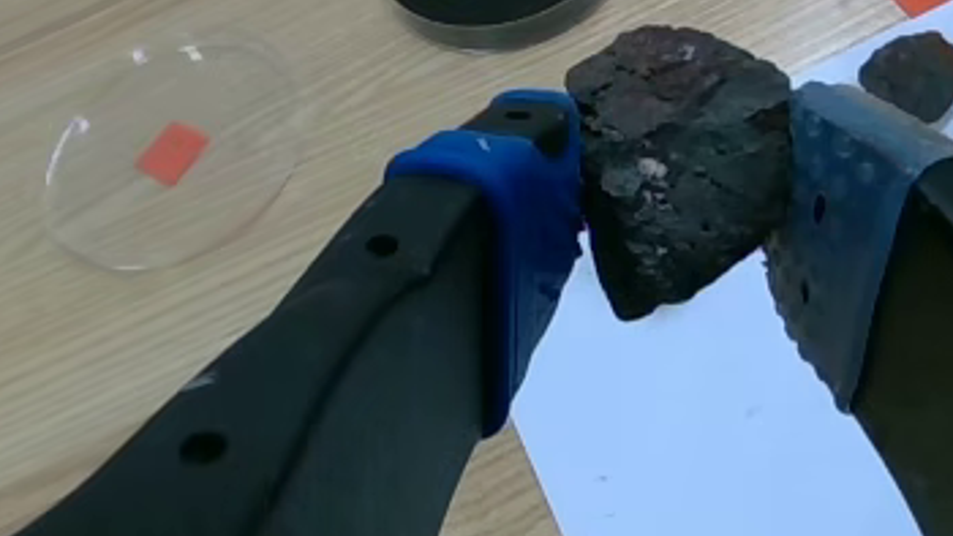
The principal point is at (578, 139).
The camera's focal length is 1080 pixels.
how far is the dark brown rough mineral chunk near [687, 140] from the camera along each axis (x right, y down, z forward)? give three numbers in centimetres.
(1.2, 0.0, 12.3)

